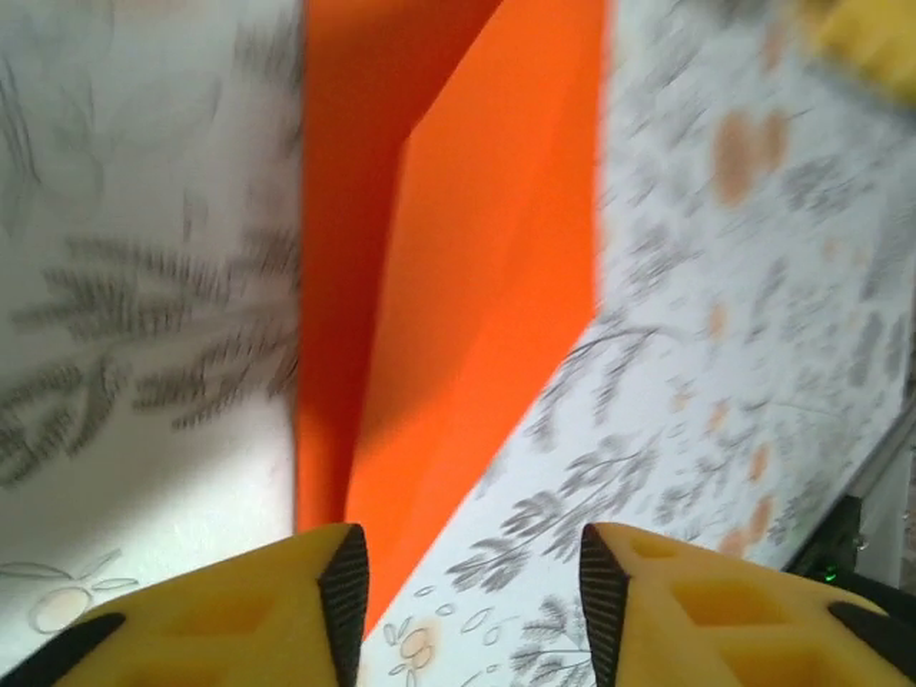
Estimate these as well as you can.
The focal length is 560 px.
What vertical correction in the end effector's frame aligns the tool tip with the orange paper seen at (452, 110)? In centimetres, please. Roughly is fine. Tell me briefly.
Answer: Shift 6 cm up.
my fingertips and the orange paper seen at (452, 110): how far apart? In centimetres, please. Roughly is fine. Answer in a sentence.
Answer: The separation between the fingertips and the orange paper seen at (452, 110) measures 10 cm.
